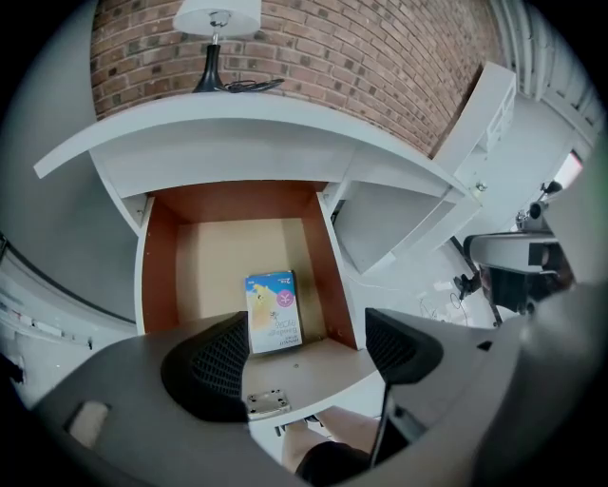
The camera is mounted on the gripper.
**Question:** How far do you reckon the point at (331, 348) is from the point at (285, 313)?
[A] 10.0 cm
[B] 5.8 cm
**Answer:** A

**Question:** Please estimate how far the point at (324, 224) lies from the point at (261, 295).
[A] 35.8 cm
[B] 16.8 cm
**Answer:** B

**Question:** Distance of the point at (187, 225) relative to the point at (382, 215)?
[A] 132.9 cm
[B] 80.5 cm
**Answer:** B

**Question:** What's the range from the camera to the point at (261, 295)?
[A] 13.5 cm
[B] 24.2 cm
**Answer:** B

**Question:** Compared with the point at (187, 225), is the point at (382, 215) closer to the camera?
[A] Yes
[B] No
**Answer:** B

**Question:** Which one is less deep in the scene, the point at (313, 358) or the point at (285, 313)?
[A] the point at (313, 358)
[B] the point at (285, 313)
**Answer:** A

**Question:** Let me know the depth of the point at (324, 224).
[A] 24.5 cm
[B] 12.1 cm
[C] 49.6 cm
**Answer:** A

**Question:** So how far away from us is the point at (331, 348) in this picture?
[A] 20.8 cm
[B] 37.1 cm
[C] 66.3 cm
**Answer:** A

